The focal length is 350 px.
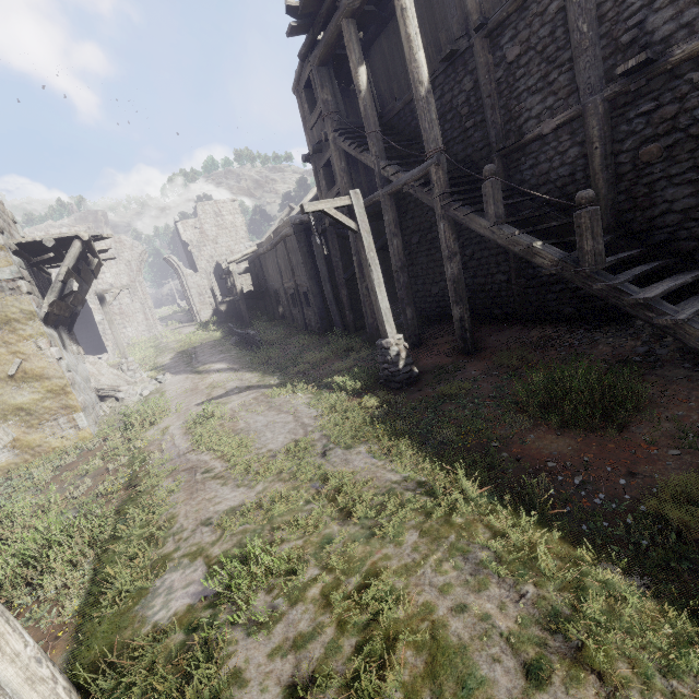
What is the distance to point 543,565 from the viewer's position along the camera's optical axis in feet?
10.5

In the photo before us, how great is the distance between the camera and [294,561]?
412 centimetres

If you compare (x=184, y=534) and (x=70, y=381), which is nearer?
(x=184, y=534)

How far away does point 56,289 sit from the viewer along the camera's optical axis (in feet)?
36.0

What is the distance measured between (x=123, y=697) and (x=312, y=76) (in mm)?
15900

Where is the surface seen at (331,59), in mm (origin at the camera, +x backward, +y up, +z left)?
(-12133, 10066, 626)

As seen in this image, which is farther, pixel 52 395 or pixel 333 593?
pixel 52 395

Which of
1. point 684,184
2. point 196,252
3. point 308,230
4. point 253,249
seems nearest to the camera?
point 684,184

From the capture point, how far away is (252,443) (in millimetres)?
7570

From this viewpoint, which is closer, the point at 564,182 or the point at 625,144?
the point at 625,144

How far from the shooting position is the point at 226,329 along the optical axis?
26.7m

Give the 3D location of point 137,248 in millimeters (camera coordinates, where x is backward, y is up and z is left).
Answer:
(-32062, 9268, 19488)

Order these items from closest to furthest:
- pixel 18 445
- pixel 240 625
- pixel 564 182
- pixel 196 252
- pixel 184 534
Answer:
pixel 240 625 → pixel 184 534 → pixel 564 182 → pixel 18 445 → pixel 196 252

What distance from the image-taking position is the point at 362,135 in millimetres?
11805

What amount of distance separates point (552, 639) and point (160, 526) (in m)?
5.43

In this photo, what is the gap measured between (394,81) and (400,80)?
1.00ft

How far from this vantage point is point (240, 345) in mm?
19953

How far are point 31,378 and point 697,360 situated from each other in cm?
1575

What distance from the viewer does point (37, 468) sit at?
9.88 meters

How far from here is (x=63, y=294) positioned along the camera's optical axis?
35.8 ft

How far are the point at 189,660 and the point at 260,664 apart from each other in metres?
0.70

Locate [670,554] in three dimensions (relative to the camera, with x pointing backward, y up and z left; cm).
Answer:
(-304, -178, -279)

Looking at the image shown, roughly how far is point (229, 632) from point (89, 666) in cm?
164
